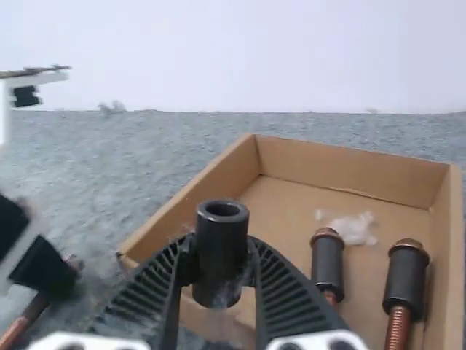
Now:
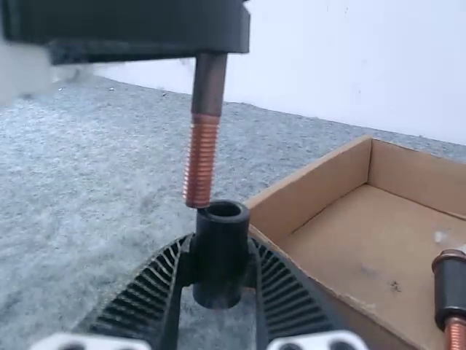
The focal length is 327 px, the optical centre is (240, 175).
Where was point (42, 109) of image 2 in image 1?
out of view
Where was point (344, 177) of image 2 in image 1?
[235, 178]
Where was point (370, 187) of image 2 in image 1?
[265, 178]
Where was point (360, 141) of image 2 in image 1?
[243, 140]
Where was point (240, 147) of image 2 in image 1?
[146, 161]
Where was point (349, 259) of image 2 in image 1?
hidden
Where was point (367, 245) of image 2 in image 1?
[261, 237]
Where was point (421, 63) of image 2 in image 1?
[294, 47]
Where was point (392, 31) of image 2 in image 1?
[262, 21]
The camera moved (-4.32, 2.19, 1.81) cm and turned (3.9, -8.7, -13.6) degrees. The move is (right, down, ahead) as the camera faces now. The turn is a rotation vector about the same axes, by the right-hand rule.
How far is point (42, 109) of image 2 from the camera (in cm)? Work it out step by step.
Same point in image 1: out of view, so can't triangulate
Estimated depth ≈ 44.6 cm
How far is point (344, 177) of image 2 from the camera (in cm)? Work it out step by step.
Same point in image 1: (235, 178)
Lens distortion: small
Corrected for the turn = (235, 178) rotated by (-3.9, 8.7, 13.6) degrees = (281, 205)
Shift in x = 281 - 344 = -63 px
Pixels from centre = 281 - 240 = 41 px
Depth = (focal length · move right - pixels from centre · move ahead) / shift = (327 · (-4.32) - 41 · 1.81) / (-63) = (-1412.64 - 74.21) / (-63) = -1486.85 / (-63) = 23.6 cm
